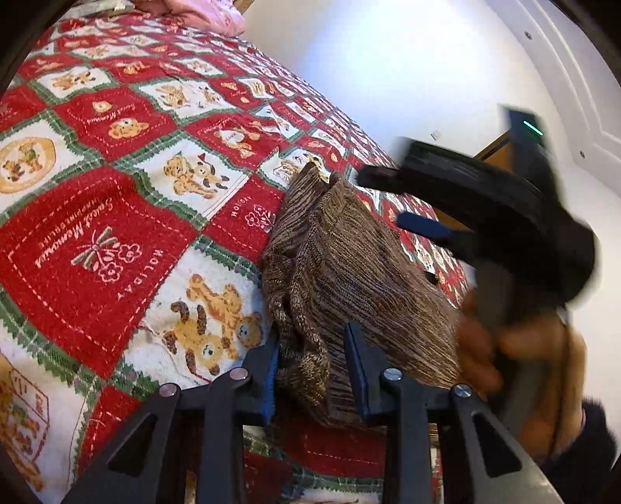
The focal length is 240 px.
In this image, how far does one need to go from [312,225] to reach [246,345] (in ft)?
0.301

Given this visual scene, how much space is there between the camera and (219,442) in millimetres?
44

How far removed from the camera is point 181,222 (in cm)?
11.1

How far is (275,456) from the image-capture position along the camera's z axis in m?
0.074

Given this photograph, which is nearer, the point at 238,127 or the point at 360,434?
the point at 360,434

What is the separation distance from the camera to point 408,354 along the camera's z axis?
6.16 inches

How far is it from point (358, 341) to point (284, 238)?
0.076 meters

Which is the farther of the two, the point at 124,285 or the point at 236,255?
the point at 236,255

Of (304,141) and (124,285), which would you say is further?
(304,141)

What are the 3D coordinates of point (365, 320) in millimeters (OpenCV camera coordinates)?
(32, 33, 140)

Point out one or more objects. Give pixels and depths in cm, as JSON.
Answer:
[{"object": "brown knit garment", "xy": [349, 271], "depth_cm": 15.7}]

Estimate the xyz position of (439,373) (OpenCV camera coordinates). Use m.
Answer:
(0.114, 0.097, 0.177)

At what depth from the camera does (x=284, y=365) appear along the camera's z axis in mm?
93

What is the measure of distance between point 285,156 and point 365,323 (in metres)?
0.197

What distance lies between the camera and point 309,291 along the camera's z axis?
11.9 centimetres

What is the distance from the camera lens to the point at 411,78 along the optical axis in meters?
1.363

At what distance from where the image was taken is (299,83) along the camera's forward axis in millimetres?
754
